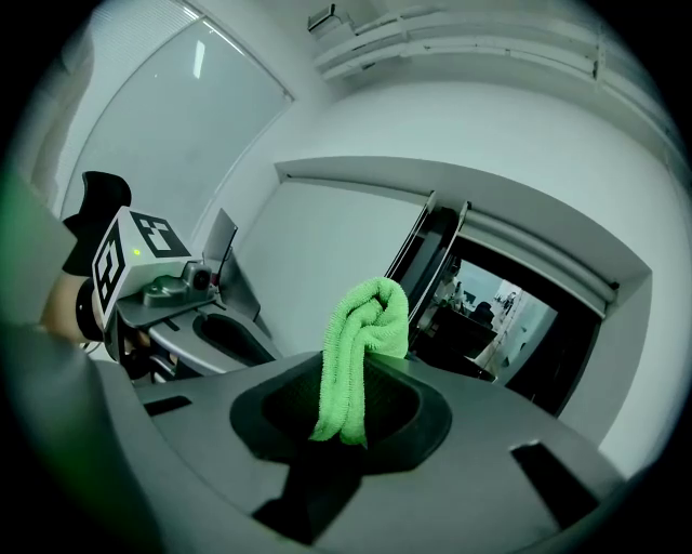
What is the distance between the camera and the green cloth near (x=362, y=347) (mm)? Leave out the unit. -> 90
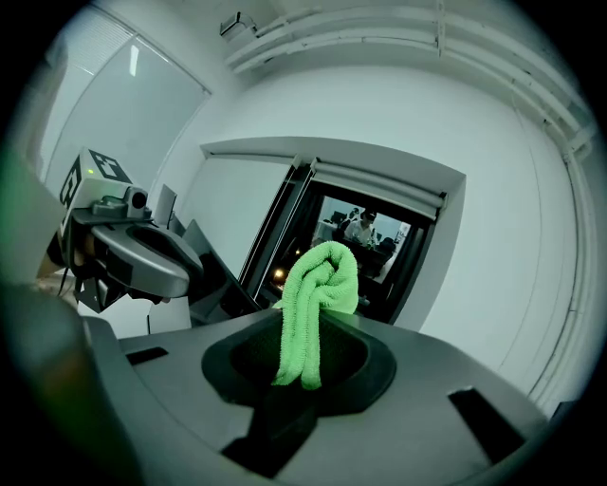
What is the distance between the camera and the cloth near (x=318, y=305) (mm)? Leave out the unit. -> 89
